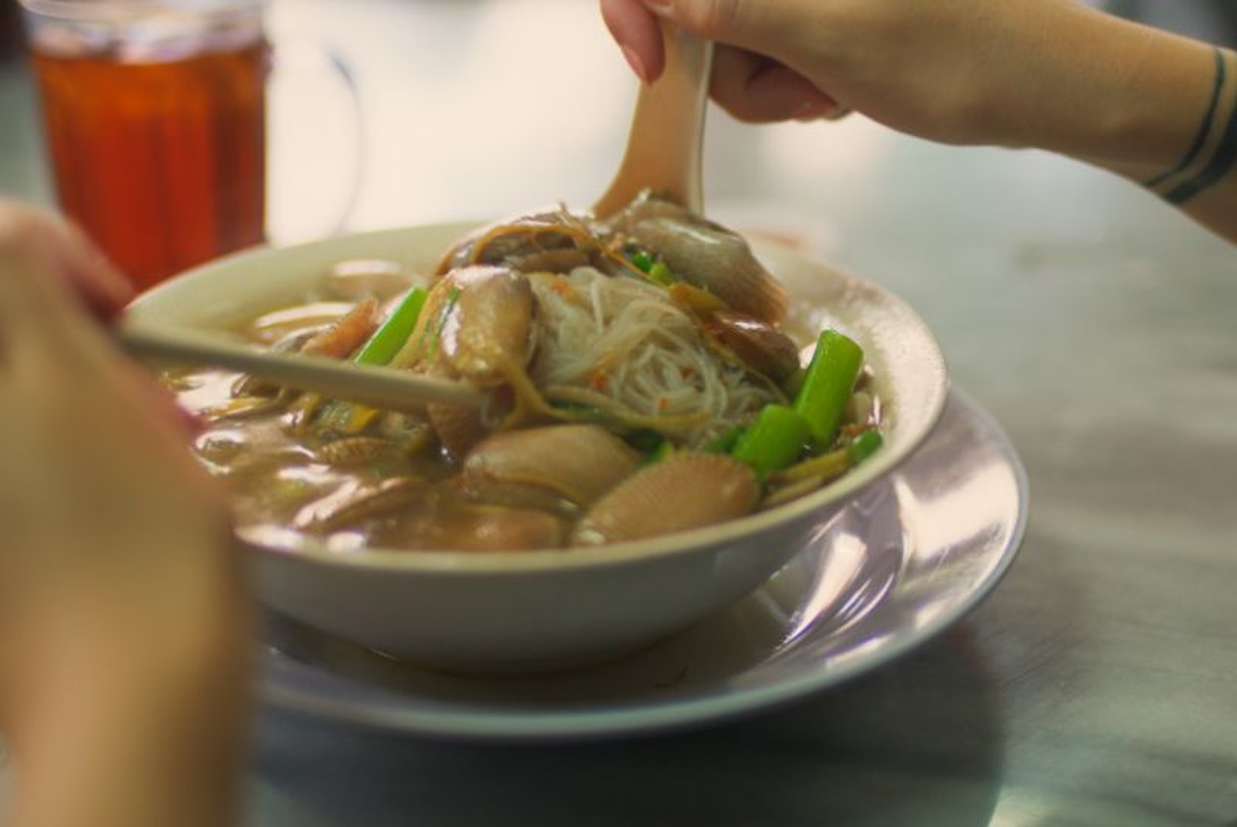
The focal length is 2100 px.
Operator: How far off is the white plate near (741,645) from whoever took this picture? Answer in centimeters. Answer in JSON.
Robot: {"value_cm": 52.3}
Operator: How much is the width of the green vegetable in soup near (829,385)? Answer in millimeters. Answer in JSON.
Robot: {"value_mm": 12}
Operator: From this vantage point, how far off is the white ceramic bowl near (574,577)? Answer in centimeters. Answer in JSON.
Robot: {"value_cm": 44.3}
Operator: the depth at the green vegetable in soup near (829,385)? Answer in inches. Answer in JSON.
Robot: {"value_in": 21.4}
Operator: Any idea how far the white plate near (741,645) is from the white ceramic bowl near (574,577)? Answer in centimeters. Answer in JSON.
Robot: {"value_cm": 9.3}
